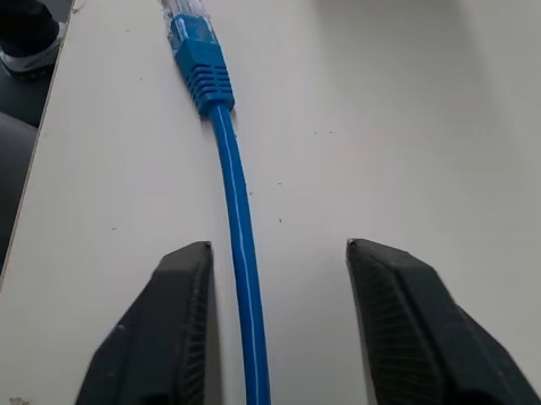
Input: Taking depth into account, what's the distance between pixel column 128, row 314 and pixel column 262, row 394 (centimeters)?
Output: ~3.4 centimeters
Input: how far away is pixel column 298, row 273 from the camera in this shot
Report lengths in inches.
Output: ~4.1 inches
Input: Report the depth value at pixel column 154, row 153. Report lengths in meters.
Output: ~0.118 meters
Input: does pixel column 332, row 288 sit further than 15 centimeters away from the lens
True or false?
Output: False
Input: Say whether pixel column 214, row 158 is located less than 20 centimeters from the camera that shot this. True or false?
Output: True
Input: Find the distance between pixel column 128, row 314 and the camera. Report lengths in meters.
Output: ~0.069 meters
